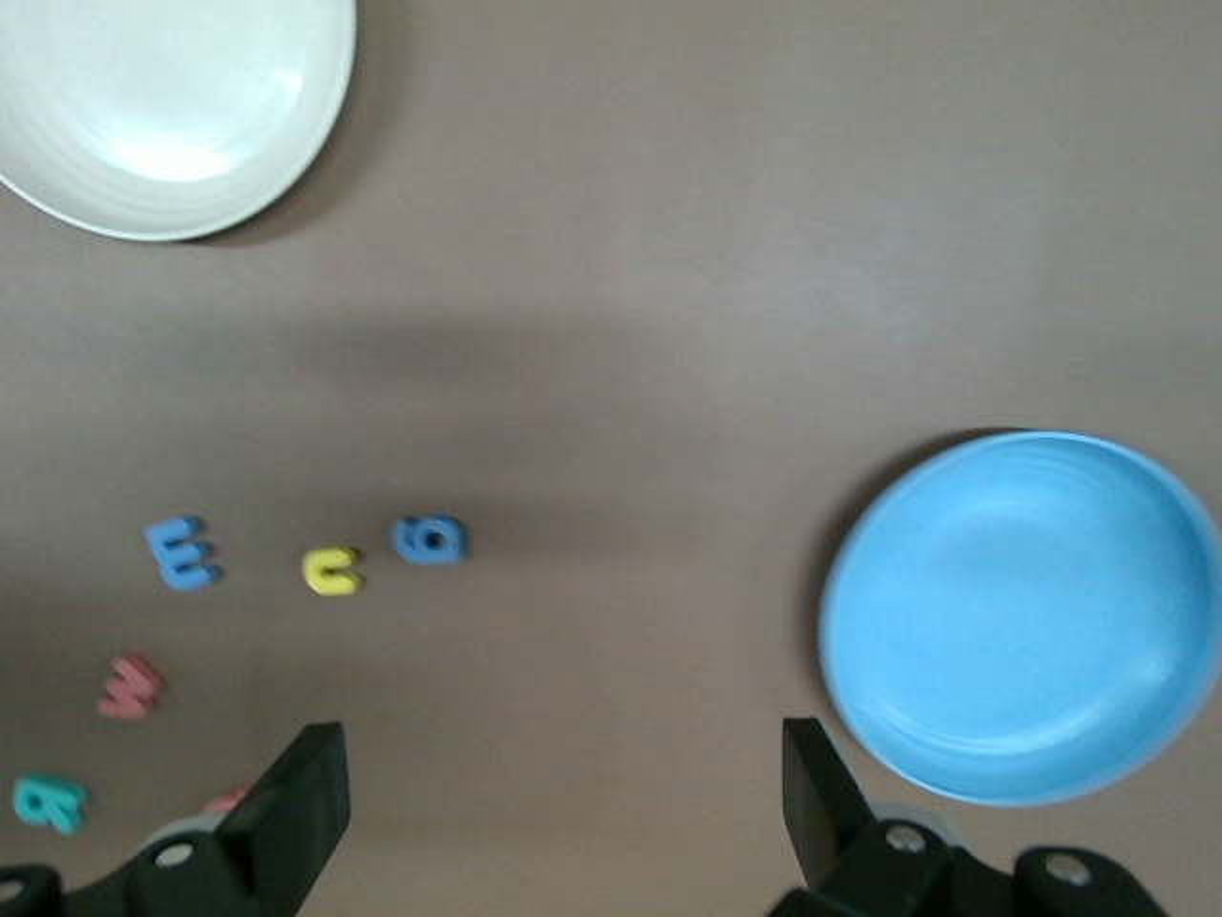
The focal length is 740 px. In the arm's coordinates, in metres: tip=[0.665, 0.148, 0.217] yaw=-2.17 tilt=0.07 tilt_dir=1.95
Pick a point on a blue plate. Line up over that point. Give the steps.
Blue plate: at (1020, 625)
Where the gripper would land: (607, 501)
Error right in the picture ≈ 0.215 m
Error up in the picture ≈ -0.066 m
Picture right, in the arm's axes = (cos(yaw), sin(yaw)) = (cos(-2.17), sin(-2.17)) = (-0.564, -0.826)
Picture up, in the arm's axes = (-sin(yaw), cos(yaw)) = (0.826, -0.564)
Move = error right × picture right + error up × picture up = 0.215 × (-0.564, -0.826) + (-0.066) × (0.826, -0.564) = (-0.176, -0.140) m
Target = tip + move = (0.665, 0.148) + (-0.176, -0.140) = (0.489, 0.008) m
Length of the move = √((-0.176)² + (-0.140)²) = 0.225 m
Lined up to begin with (within 0.02 m)? 0.225 ≥ 0.02, so no
